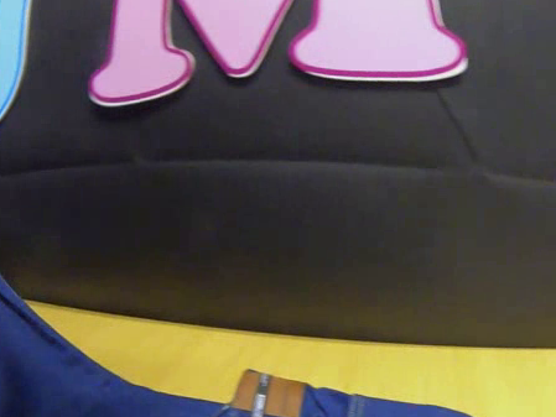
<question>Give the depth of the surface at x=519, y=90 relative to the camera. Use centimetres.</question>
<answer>approximately 30.7 cm</answer>
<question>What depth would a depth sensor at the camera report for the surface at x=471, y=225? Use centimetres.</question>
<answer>approximately 36.2 cm</answer>
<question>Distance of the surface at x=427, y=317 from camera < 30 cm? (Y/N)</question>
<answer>N</answer>
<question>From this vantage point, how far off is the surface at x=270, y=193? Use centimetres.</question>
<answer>approximately 40.3 cm</answer>
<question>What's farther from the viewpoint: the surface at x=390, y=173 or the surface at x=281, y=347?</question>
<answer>the surface at x=281, y=347</answer>
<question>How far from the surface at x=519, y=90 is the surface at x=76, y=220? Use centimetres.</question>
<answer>approximately 53.1 cm</answer>
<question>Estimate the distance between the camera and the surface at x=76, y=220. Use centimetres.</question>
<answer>approximately 47.6 cm</answer>
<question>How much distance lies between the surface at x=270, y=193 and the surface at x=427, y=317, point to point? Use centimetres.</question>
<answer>approximately 23.8 cm</answer>
